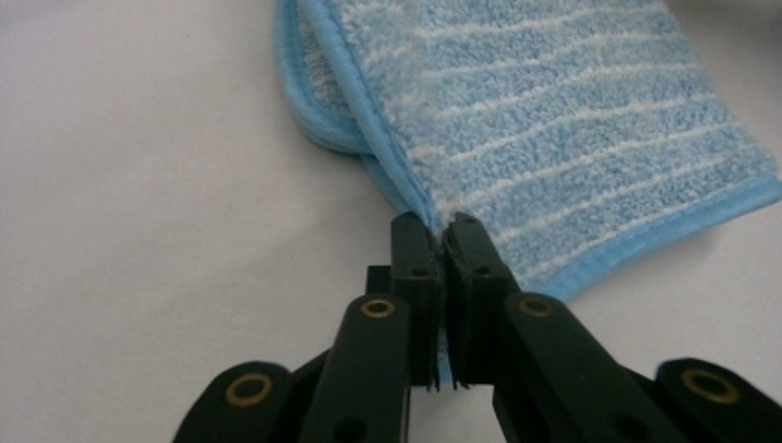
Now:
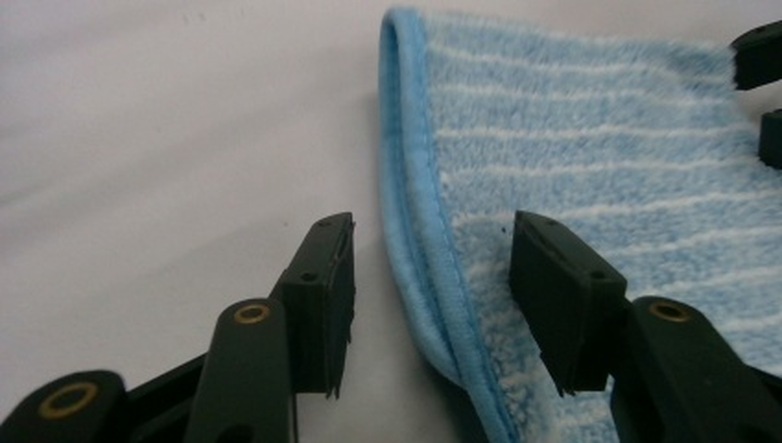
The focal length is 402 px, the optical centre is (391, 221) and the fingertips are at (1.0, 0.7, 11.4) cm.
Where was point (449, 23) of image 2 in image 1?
out of view
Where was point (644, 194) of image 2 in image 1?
[513, 15]
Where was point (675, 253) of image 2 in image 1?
[537, 66]
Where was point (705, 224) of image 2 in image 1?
[569, 37]
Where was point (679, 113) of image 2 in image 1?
out of view
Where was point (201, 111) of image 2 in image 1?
out of view
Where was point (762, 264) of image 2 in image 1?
[627, 62]
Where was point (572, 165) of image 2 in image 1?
out of view
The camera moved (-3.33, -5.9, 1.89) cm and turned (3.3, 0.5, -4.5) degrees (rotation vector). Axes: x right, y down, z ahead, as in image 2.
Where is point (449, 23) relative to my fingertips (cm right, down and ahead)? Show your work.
Match in image 1: out of view, so can't triangulate
Depth ≈ 12.7 cm
Right of the camera = (x - centre x) × depth / focal length = (449 - 391) × 12.7 / 402 = 1.8 cm
Down from the camera = (y - centre y) × depth / focal length = (23 - 221) × 12.7 / 402 = -6.3 cm
From the fingertips = (right, down, depth) - fingertips = (1.8, -6.3, 12.7) - (1.0, 0.7, 11.4) = (0.8, -7.0, 1.3) cm
Between the fingers? no
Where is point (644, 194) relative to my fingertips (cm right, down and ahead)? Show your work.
Match in image 1: (513, 15)
Lens distortion: small
With the camera's turn undone = (513, 15) rotated by (-3.3, -0.5, 4.5) degrees = (520, 54)
Disparity in y = 54 - 194 = -140 px
Pixels from centre = 54 - 221 = -167 px
Depth = (focal length × move down - pixels from centre × move ahead) / disparity = (402 × (-5.9) - (-167) × 1.89) / (-140) = (-2371.8 - (-315.63)) / (-140) = -2056.17 / (-140) = 14.7 cm
Right of the camera = (x - centre x) × depth / focal length = (644 - 391) × 14.7 / 402 = 9.3 cm
Down from the camera = (y - centre y) × depth / focal length = (194 - 221) × 14.7 / 402 = -1.0 cm
From the fingertips = (right, down, depth) - fingertips = (9.3, -1.0, 14.7) - (1.0, 0.7, 11.4) = (8.3, -1.7, 3.3) cm
Between the fingers? no
